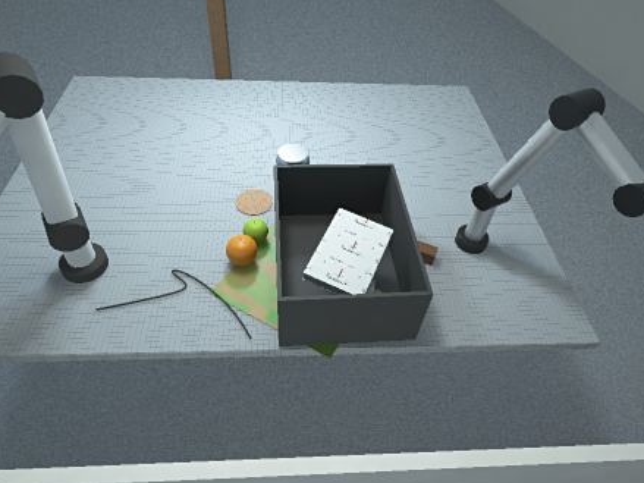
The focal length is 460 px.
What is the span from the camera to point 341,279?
94.7 centimetres

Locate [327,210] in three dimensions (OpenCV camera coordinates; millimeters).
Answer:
(18, -83, 1250)

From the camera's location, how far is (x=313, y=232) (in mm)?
1214

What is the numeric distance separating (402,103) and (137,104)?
0.928 meters

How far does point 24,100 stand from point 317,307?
61.0 cm

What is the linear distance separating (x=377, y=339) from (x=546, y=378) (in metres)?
1.336

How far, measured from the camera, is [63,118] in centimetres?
149.4

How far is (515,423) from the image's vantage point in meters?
1.838

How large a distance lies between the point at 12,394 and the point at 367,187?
1.622 meters

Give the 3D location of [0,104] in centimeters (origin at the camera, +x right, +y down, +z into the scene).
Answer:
(-51.1, -21.8, 73.8)

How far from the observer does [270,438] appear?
175.0 centimetres

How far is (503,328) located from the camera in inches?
41.45

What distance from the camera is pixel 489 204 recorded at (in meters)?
1.064

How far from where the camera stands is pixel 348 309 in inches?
35.64

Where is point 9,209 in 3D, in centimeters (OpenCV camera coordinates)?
(-81.4, -8.4, 121.3)

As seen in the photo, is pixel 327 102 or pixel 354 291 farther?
pixel 327 102

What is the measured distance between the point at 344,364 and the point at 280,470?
1429mm

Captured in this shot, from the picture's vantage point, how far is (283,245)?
1.177 m

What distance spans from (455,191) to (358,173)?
1.188 feet
